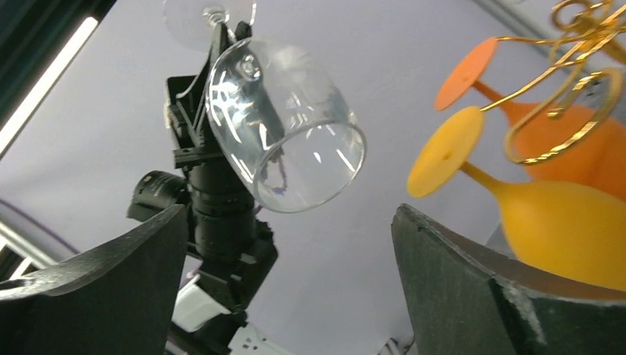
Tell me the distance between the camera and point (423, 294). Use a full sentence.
As far as I can tell, point (423, 294) is 117 mm from the camera.
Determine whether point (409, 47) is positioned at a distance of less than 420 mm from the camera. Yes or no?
no
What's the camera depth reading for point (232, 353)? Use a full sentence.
The camera is separated from point (232, 353) by 558 mm.
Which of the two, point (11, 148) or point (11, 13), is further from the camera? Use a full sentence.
Given point (11, 148) and point (11, 13), the farther one from the lens is point (11, 13).
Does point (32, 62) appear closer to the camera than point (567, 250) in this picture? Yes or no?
no
